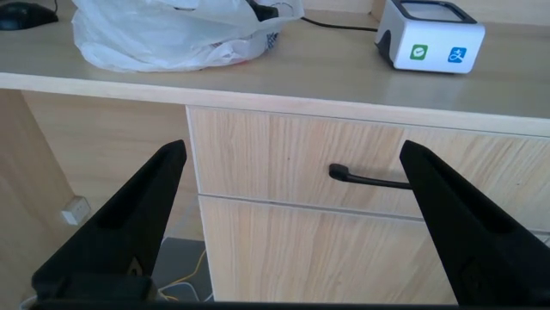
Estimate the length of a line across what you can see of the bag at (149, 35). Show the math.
Physical size ≈ 23.9 cm
Opposite edges: (74, 35), (277, 35)
Size in the image = 277 − 74 = 203 px
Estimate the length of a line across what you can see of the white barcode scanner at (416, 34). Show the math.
Physical size ≈ 12.9 cm
Opposite edges: (377, 32), (482, 39)
Size in the image = √((482 − 377)² + (39 − 32)²) = 105 px
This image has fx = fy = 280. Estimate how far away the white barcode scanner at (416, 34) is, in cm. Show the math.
Distance from the camera = focal length × physical size / size in the image = 280 × 12.9 / 105 = 34.4 cm
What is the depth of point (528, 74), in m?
0.336
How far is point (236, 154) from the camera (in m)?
0.335
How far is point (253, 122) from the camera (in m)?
0.302
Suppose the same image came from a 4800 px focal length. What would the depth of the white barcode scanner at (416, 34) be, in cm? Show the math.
Distance from the camera = focal length × physical size / size in the image = 4800 × 12.9 / 105 = 589.7 cm
